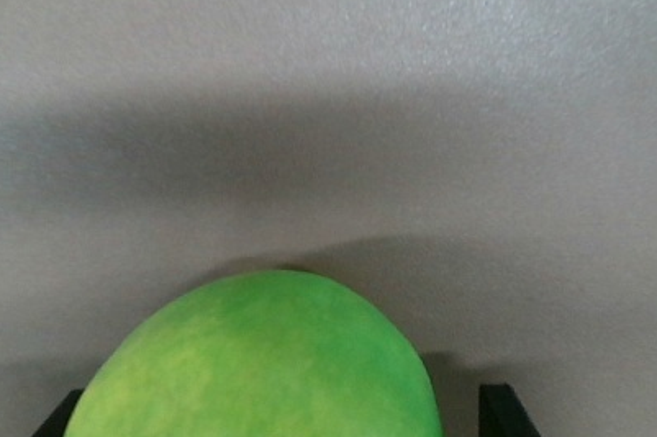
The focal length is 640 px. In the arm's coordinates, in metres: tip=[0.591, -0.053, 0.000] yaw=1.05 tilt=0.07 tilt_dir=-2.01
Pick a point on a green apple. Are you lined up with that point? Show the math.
Green apple: pixel (259, 423)
Where the gripper would land: (292, 398)
Gap right in the picture ≈ 0.002 m
Gap up in the picture ≈ 0.023 m, after correcting for the viewing angle (in raw pixels, the point is below the landing spot)
Picture right, in the arm's axes = (cos(yaw), sin(yaw)) = (cos(1.05), sin(1.05)) = (0.498, 0.867)
Picture up, in the arm's axes = (-sin(yaw), cos(yaw)) = (-0.867, 0.498)
Move = gap right · picture right + gap up · picture up = 0.002 · (0.498, 0.867) + 0.023 · (-0.867, 0.498) = (-0.019, 0.013) m
Goal = tip + move = (0.591, -0.053) + (-0.019, 0.013) = (0.572, -0.040) m
Distance to move = √((-0.019)² + 0.013²) = 0.023 m
Lined up (within 0.02 m)? 0.023 ≥ 0.02, so no
